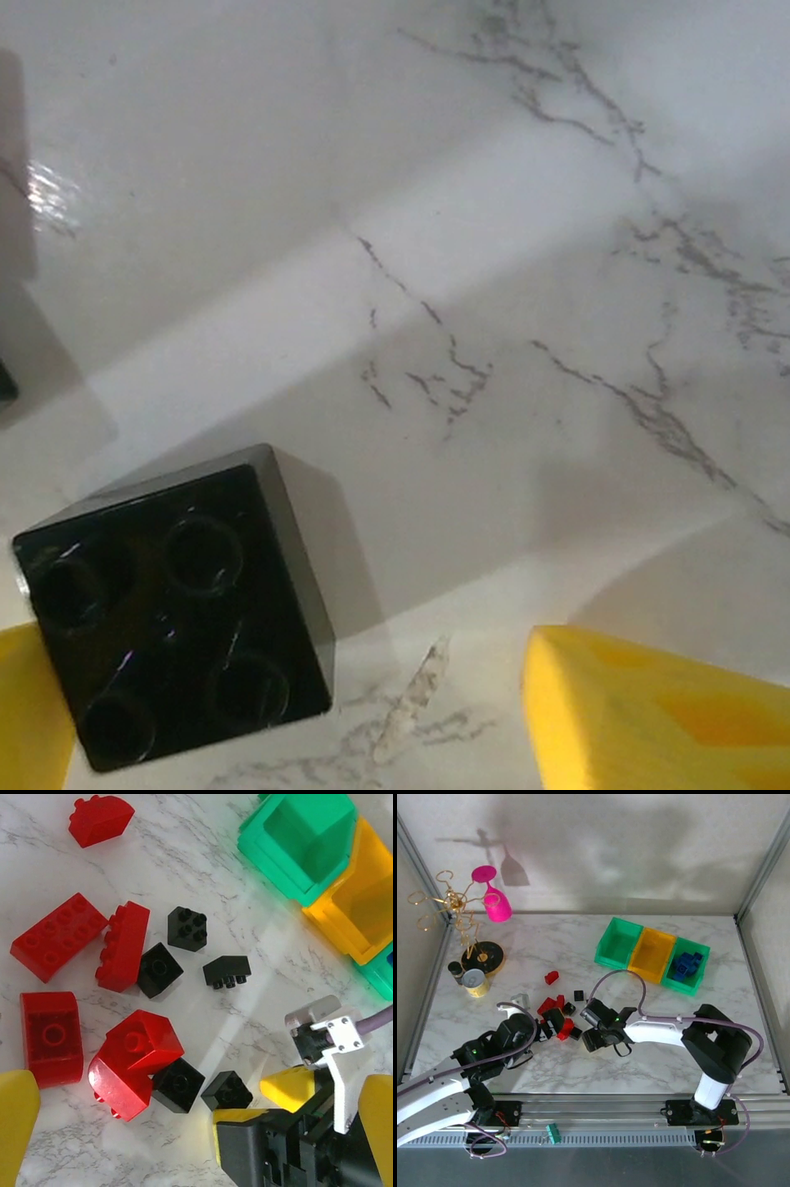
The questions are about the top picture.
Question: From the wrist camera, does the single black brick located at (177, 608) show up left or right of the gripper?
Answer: left

